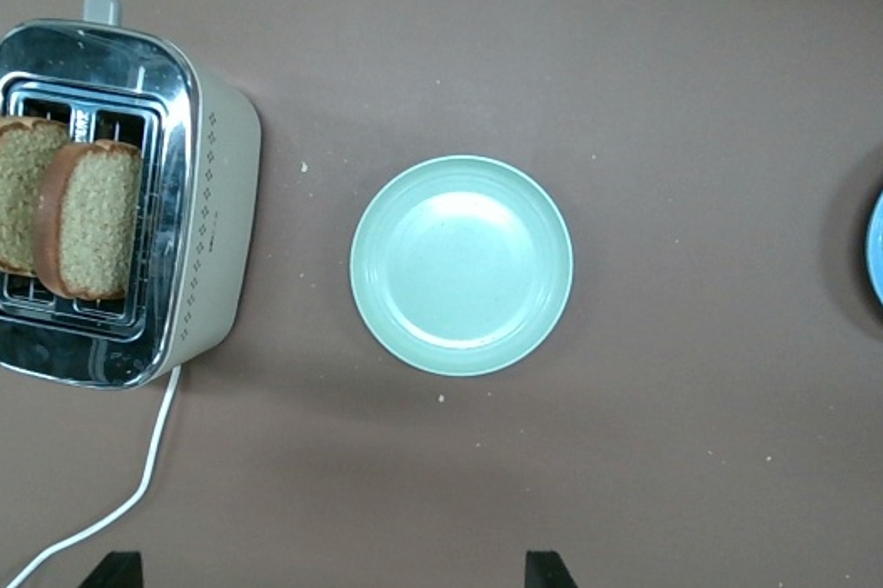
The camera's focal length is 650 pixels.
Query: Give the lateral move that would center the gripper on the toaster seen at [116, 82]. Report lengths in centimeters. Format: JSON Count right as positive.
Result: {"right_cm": -16.3}
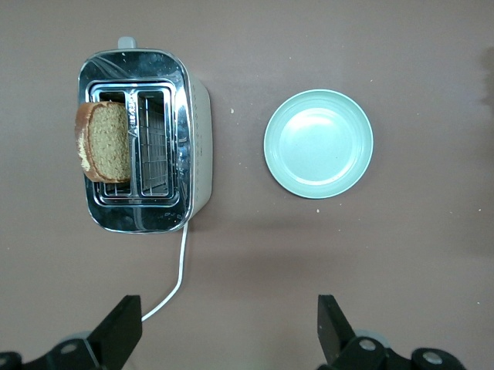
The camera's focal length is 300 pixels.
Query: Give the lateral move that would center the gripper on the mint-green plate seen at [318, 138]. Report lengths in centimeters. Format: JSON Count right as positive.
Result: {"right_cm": 13.8}
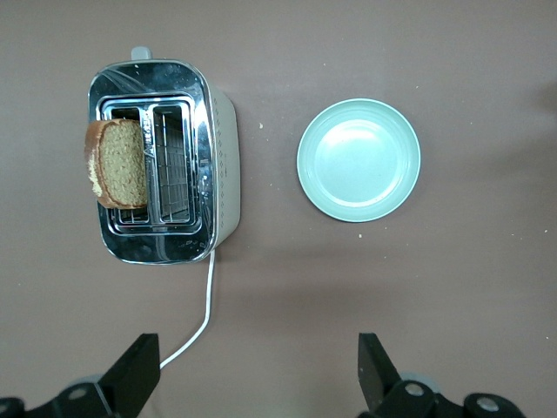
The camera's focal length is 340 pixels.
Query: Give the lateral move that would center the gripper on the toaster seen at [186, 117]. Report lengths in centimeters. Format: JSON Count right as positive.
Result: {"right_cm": -10.2}
